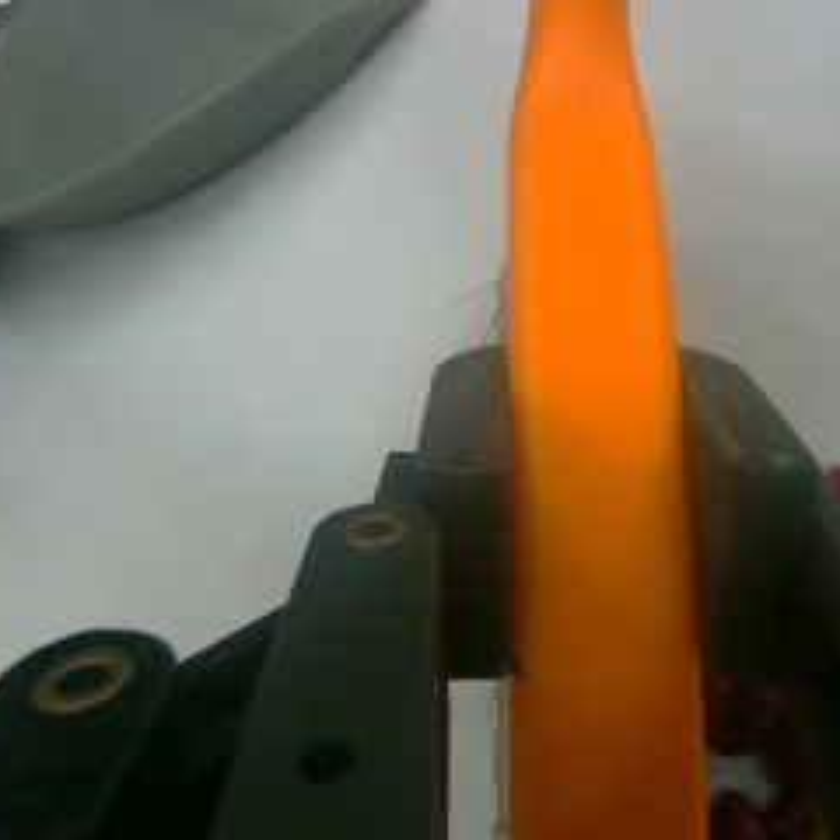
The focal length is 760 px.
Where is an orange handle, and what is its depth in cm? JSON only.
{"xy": [603, 694], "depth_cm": 8.2}
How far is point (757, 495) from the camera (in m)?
0.08
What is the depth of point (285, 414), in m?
0.18
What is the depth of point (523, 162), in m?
0.10
